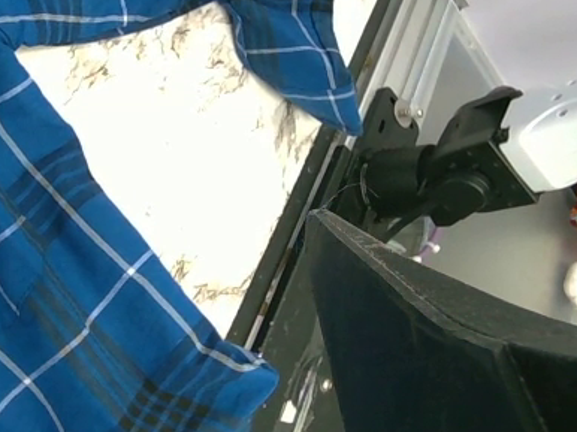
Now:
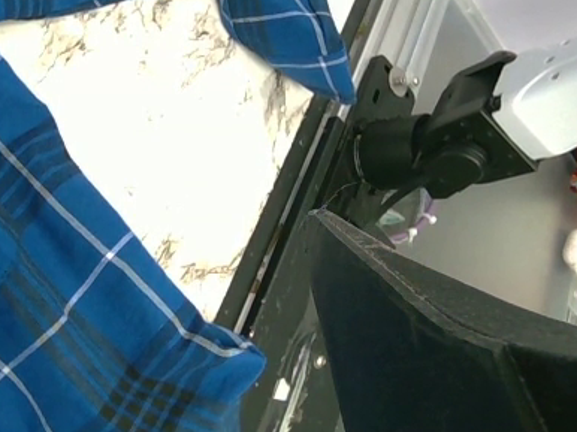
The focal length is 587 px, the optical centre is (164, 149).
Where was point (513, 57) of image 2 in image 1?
[519, 93]
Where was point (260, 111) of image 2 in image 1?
[271, 138]
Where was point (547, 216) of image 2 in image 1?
[548, 248]
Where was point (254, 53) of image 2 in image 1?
[266, 82]
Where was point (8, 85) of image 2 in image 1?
[37, 107]
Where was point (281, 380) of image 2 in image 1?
[288, 402]
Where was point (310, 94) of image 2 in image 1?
[318, 124]
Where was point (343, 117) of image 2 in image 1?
[349, 146]
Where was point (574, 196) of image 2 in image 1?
[574, 230]
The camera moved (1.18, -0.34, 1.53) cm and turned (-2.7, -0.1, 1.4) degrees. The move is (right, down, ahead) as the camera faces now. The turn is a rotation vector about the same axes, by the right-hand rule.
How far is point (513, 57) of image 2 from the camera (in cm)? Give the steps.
Same point in image 1: (519, 93)
Lens distortion: small
Without the rotation = (519, 93) rotated by (2.7, 0.1, -1.4) degrees = (521, 56)
Shift in x = 521 - 513 = 8 px, too small to triangulate
Depth: about 40.9 cm
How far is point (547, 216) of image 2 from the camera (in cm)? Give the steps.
Same point in image 1: (548, 248)
Lens distortion: too large to triangulate
Depth: about 75.5 cm
